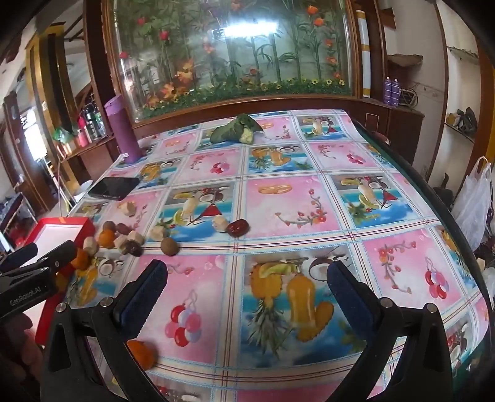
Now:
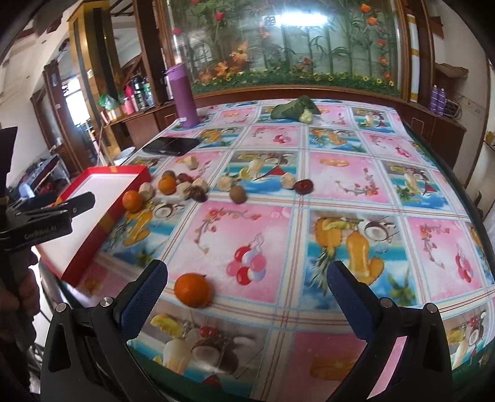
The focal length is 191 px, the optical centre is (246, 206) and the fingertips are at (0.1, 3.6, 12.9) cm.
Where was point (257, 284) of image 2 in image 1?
[194, 344]
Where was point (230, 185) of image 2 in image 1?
[162, 235]
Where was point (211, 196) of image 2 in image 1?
[146, 248]
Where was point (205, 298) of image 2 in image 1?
[150, 360]
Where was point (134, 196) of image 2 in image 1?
[80, 253]
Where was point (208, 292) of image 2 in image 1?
[152, 354]
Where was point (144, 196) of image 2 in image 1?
[88, 252]
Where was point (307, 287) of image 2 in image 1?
[245, 345]
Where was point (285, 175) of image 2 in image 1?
[216, 217]
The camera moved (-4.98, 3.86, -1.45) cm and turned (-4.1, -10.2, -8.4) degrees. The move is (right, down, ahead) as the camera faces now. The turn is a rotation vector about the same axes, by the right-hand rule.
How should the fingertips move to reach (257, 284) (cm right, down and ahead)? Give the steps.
Match in image 1: (194, 344)
Lens distortion: too large to triangulate
Depth ≈ 16.8 cm
Right of the camera ≈ 1.0 cm
Down from the camera ≈ 7.3 cm
Offset = (right, down, depth) - fingertips = (1.0, 7.3, 16.8) - (0.1, 3.6, 12.9) = (0.9, 3.7, 3.9) cm
Would closing now pinch that exact spot? no
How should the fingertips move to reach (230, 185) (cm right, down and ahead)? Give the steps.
Match in image 1: (162, 235)
Lens distortion: too large to triangulate
Depth ≈ 27.4 cm
Right of the camera = (x - centre x) · depth / focal length = (230 - 246) · 27.4 / 191 = -2.3 cm
Down from the camera = (y - centre y) · depth / focal length = (185 - 206) · 27.4 / 191 = -3.0 cm
Offset = (right, down, depth) - fingertips = (-2.3, -3.0, 27.4) - (0.1, 3.6, 12.9) = (-2.4, -6.6, 14.5) cm
Would closing now pinch that exact spot? no
